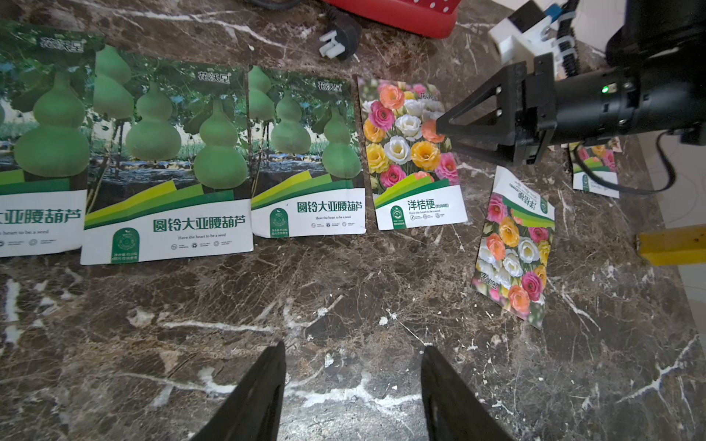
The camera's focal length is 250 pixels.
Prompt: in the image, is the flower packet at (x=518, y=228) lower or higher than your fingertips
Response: higher

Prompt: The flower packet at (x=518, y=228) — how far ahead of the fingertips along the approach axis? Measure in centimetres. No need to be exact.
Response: 23 centimetres

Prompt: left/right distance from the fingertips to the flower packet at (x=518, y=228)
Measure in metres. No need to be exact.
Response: right: 0.23 metres

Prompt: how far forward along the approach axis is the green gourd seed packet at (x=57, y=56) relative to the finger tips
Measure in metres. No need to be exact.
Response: 0.17 metres

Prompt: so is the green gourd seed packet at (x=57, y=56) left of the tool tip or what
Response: yes

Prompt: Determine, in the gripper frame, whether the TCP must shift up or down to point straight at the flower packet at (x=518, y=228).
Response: down

